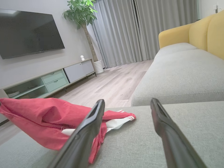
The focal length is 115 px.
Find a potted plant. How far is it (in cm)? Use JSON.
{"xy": [81, 11], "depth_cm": 279.2}
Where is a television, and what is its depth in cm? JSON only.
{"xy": [20, 30], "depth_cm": 182.0}
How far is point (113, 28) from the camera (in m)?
3.484
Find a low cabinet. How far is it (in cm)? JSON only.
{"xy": [46, 82], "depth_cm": 191.6}
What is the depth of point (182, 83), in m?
0.534
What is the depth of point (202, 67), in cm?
64.2
